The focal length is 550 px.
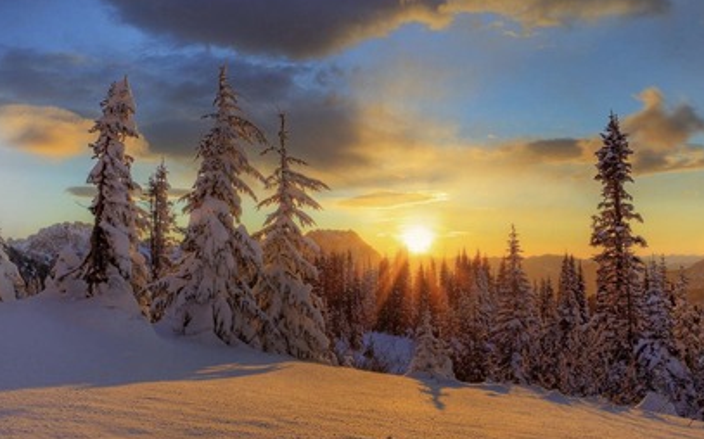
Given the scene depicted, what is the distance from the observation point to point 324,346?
18196 mm

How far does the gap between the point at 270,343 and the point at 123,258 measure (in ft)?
17.6

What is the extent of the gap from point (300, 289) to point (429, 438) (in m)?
12.4

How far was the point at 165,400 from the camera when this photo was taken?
6541 mm

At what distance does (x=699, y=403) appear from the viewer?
42242 millimetres

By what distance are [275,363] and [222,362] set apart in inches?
53.0

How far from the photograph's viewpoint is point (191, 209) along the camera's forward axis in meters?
16.7

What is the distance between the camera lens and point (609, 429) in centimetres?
788

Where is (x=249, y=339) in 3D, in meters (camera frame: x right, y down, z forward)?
(-3.03, 3.52, 16.06)

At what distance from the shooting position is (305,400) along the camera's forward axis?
7856mm

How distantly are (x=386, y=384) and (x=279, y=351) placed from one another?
21.2 feet

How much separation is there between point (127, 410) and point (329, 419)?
227 cm

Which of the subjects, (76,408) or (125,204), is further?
(125,204)

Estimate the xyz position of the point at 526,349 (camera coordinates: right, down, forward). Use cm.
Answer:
(1479, 1107, 4674)

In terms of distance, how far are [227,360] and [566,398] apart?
25.3 ft

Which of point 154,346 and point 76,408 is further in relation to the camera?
point 154,346

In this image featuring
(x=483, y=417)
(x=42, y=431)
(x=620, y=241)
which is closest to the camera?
(x=42, y=431)

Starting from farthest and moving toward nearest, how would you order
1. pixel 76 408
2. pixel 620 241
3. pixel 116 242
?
1. pixel 620 241
2. pixel 116 242
3. pixel 76 408

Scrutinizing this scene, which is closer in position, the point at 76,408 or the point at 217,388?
the point at 76,408

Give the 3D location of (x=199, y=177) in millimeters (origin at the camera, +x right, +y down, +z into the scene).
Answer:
(-4573, -1279, 16223)

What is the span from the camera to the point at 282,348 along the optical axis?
56.5 ft

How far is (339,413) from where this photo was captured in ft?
22.9

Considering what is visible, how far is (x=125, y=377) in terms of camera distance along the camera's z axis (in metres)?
8.03
